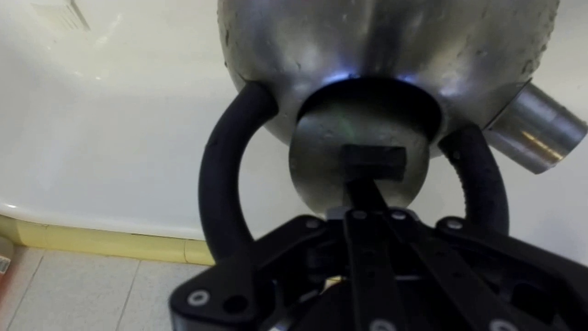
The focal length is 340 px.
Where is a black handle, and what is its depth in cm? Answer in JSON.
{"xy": [464, 147], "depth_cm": 15.4}
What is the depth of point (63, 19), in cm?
30.2
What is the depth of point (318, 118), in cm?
14.8
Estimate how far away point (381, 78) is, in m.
0.135
